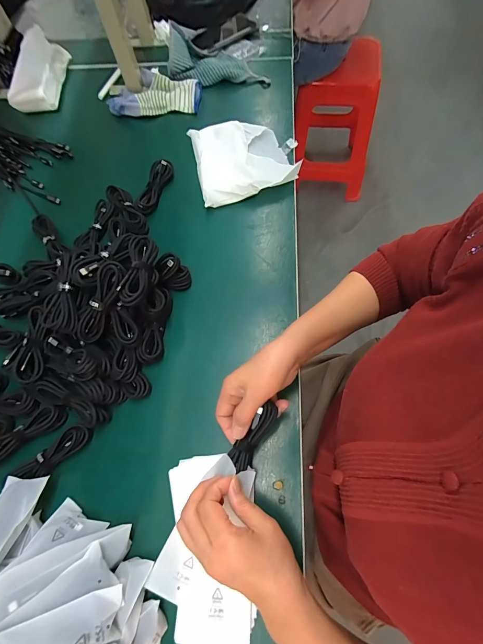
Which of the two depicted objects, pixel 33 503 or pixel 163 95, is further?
pixel 163 95

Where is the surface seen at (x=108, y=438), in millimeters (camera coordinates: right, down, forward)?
(-172, 155, 380)

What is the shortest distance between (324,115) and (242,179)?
56.40 inches

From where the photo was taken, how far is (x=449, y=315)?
0.725 feet

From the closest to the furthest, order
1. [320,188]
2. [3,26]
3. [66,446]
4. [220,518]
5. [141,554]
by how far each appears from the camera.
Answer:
[220,518] < [141,554] < [66,446] < [3,26] < [320,188]

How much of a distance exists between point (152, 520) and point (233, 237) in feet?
1.404

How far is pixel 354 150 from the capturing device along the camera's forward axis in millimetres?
1459

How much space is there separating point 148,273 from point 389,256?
0.309 m

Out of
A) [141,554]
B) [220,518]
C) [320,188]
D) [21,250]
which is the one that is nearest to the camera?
[220,518]

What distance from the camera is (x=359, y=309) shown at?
1.178 feet

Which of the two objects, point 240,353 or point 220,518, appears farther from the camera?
point 240,353

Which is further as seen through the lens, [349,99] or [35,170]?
[349,99]

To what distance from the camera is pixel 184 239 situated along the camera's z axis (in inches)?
20.77

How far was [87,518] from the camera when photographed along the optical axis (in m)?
0.331

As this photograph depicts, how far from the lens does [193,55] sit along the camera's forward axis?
0.701m

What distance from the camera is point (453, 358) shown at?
0.193 metres

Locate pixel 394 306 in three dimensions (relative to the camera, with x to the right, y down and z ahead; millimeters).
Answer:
(206, -18, 386)

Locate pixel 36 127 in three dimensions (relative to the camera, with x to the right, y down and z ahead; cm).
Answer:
(-44.2, -41.4, 71.5)

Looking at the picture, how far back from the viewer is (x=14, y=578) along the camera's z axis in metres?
0.277

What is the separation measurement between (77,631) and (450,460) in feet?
1.127

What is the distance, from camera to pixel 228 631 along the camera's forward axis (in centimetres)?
27.2

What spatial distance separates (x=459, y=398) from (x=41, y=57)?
3.116ft

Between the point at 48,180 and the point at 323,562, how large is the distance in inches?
30.63
